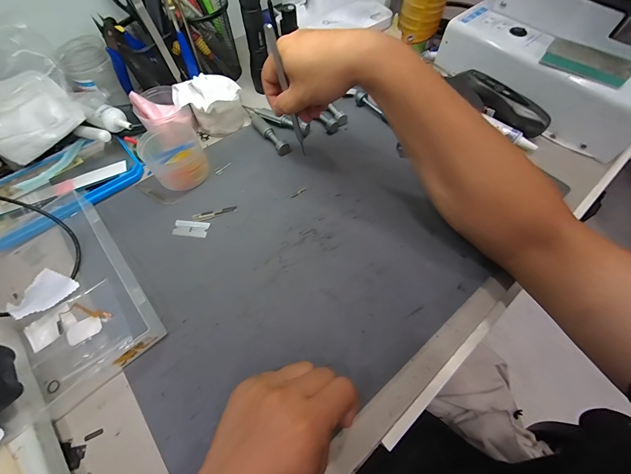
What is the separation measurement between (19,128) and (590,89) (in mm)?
662

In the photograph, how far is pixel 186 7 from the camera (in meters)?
0.392

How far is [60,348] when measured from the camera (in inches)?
10.06

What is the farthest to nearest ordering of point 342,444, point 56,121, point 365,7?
point 365,7 → point 56,121 → point 342,444

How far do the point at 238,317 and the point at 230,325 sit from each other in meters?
0.010

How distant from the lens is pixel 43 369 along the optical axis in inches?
9.91

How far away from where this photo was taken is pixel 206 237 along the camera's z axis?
0.311 m

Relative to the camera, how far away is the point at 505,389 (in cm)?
50.0

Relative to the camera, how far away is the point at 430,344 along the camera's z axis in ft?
0.863

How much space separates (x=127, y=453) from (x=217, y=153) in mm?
320

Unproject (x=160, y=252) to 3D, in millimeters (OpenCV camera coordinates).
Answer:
(-166, 17, 300)

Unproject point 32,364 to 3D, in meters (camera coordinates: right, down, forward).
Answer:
(-0.254, 0.114, 0.252)

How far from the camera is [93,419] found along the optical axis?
23.5cm

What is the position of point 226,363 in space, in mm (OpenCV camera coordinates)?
(-80, 113, 253)

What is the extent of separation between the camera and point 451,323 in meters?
0.270

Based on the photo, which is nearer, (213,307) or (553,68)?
(213,307)

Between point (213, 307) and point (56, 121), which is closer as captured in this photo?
point (213, 307)

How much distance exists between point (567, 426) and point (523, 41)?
0.578m

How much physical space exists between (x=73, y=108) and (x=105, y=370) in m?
0.312

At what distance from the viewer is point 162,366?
0.251m

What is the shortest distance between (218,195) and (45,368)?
8.95 inches

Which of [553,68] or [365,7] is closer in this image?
[553,68]

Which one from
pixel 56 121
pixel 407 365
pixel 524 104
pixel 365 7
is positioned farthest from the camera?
pixel 365 7
